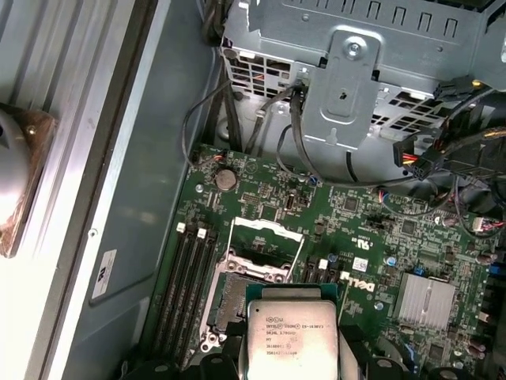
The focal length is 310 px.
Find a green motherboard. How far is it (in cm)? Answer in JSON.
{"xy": [380, 255], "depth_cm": 29.7}
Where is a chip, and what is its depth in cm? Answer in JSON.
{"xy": [350, 202], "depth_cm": 30.1}
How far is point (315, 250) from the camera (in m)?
0.300
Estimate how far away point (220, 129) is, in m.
0.327
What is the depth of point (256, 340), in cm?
13.6
